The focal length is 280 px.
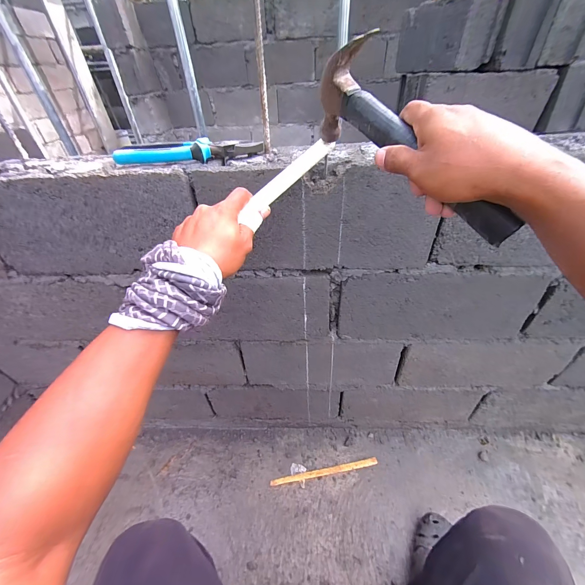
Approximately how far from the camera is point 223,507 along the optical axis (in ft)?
2.643

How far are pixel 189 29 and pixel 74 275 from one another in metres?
1.813

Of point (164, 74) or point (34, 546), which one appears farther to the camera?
point (164, 74)

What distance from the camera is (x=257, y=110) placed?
5.973ft

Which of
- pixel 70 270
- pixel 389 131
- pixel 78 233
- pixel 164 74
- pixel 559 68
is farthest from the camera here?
pixel 164 74

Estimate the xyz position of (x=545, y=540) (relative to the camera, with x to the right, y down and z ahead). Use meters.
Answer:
(0.312, 0.306, 0.340)

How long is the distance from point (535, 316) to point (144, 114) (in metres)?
2.131

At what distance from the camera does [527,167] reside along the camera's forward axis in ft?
0.605

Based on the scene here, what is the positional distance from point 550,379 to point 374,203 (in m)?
0.745

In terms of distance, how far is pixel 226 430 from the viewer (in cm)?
97.4

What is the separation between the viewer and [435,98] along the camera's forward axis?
0.929 metres

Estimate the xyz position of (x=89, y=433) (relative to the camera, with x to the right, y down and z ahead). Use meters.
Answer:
(-0.157, 0.109, 0.214)

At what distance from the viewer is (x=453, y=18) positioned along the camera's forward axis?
848 mm

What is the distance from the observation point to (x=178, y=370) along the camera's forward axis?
2.498 feet

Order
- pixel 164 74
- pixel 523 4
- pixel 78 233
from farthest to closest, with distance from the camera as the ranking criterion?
1. pixel 164 74
2. pixel 523 4
3. pixel 78 233

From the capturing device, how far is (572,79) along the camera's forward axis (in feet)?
2.907

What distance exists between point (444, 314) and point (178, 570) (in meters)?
0.612

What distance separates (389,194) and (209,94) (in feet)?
6.263

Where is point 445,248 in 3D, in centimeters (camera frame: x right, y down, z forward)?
(27.2, -7.9, 49.0)

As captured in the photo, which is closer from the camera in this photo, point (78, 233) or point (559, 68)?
point (78, 233)

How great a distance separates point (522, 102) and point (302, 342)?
43.33 inches

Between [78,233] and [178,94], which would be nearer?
[78,233]

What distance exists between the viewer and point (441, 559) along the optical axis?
0.382m
